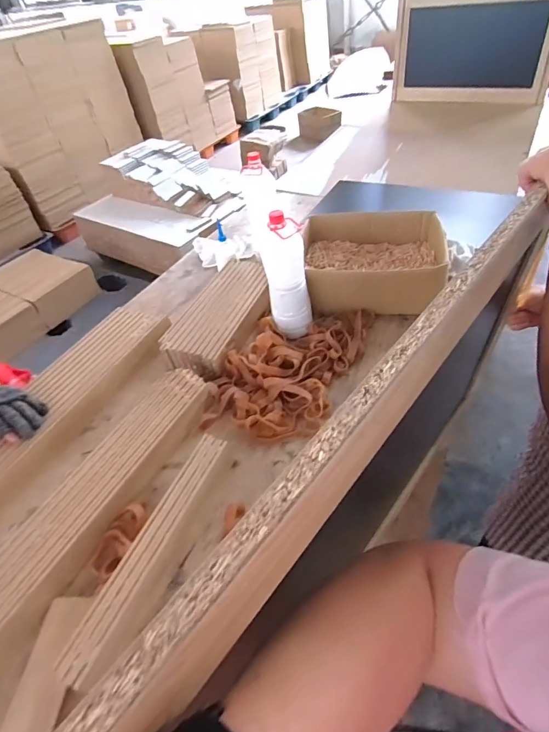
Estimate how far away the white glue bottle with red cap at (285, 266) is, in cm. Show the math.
Endpoints: (276, 209), (292, 339)
Physical span ≈ 28.0 cm
Apparent span = √((292 − 276)² + (339 − 209)²) = 131 px
Focal length ≈ 400 px
Distance = focal length × physical span / apparent span = 400 × 28.0 / 131 = 85.5 cm
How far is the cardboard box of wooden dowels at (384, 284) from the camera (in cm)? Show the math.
Endpoints: (305, 263), (449, 263)
Physical span ≈ 36.8 cm
Apparent span = 449 − 305 = 144 px
Distance = focal length × physical span / apparent span = 400 × 36.8 / 144 = 102.2 cm
